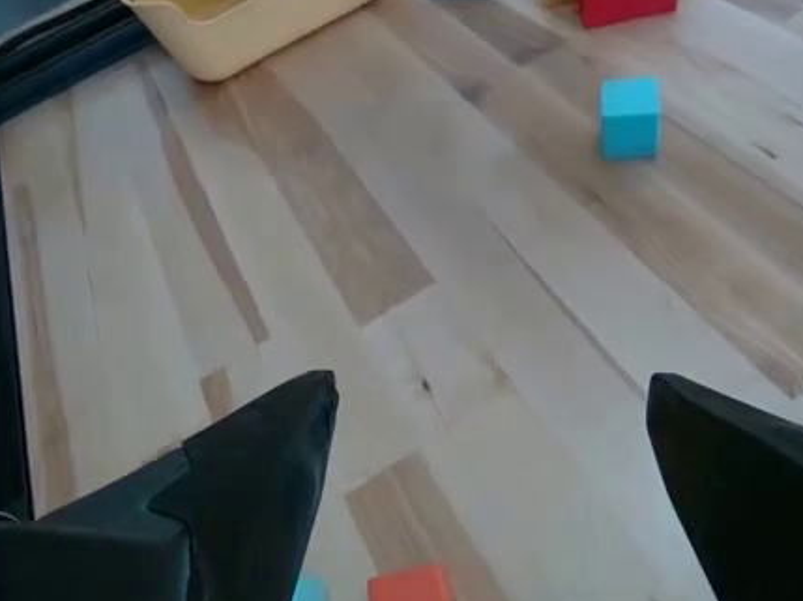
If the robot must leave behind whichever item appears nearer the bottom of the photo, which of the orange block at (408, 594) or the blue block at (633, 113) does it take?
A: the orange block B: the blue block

B

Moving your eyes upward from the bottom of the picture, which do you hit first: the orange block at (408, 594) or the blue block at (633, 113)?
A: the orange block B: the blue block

A

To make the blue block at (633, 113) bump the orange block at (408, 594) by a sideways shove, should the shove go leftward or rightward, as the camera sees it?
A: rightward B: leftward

B

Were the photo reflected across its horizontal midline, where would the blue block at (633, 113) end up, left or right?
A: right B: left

A

